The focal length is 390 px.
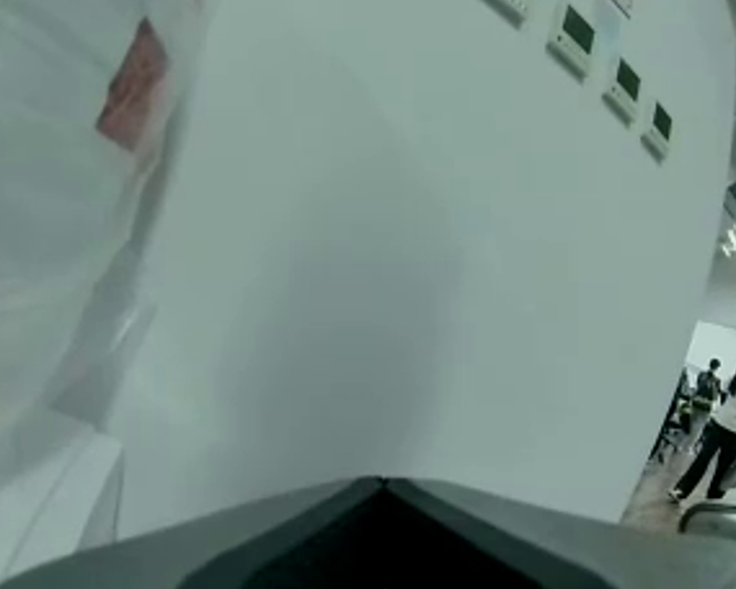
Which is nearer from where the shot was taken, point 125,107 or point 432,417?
point 125,107

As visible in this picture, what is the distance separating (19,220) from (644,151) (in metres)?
0.735

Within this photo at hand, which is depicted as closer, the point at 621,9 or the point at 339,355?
the point at 339,355

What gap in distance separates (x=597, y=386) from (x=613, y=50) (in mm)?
524

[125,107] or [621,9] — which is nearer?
[125,107]

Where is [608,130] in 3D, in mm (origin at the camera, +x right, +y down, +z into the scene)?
(348, -237, 484)

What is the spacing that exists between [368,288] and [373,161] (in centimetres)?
12.2

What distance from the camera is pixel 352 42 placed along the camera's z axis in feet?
1.073

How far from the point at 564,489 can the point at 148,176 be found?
0.719 meters

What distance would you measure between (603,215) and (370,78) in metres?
0.385

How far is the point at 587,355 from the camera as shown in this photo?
1.754 ft

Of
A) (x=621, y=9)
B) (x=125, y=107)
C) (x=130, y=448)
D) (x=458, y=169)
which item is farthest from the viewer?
(x=621, y=9)

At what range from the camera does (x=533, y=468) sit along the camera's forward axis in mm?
527

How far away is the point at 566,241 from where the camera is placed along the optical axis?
0.479 meters

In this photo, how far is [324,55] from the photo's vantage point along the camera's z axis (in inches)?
12.59

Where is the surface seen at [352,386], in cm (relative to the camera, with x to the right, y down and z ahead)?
(-1.6, 9.3, 38.7)

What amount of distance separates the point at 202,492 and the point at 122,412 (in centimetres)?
11.1

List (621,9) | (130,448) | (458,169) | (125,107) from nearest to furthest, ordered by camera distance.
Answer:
1. (125,107)
2. (130,448)
3. (458,169)
4. (621,9)

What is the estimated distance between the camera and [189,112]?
0.934ft

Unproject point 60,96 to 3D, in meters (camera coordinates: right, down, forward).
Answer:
(-0.107, -0.067, 0.106)

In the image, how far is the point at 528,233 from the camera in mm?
449

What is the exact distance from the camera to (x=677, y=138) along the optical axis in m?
0.563

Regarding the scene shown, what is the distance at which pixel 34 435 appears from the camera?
0.227 metres
